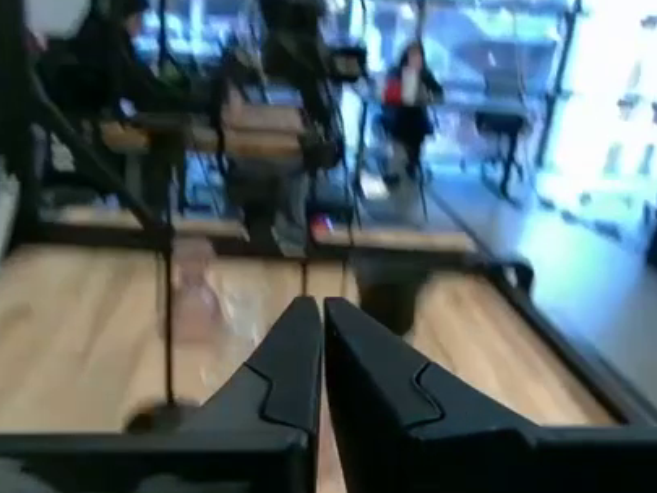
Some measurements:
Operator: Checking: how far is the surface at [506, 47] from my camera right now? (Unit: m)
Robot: 4.73
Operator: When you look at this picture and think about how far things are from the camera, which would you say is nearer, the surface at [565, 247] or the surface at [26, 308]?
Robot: surface at [26, 308]
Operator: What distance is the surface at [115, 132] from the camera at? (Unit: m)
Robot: 1.81
